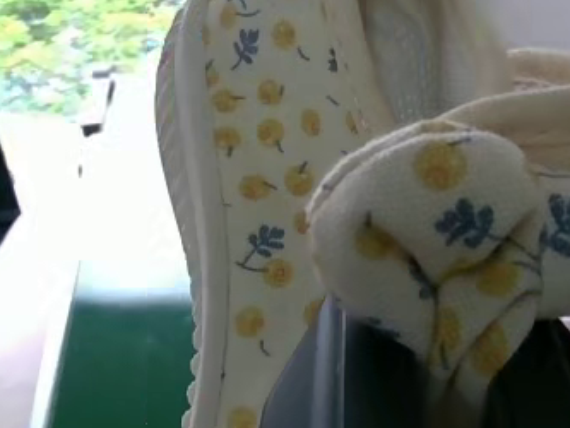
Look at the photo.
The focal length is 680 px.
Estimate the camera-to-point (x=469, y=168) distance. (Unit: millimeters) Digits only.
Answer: 59
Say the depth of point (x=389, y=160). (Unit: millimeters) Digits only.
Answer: 61
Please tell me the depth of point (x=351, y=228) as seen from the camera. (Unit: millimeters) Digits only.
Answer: 62
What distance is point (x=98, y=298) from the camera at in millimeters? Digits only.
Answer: 362
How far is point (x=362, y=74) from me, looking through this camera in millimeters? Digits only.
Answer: 133
